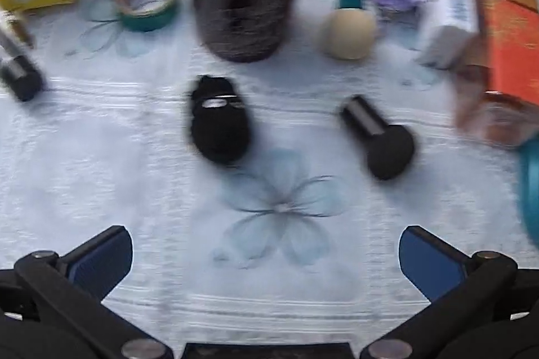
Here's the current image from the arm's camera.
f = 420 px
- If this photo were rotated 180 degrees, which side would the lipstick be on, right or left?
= right
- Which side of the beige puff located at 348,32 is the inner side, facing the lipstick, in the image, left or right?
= left
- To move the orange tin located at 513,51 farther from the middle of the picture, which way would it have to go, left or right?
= right
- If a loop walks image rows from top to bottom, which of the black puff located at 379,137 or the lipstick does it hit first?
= the lipstick
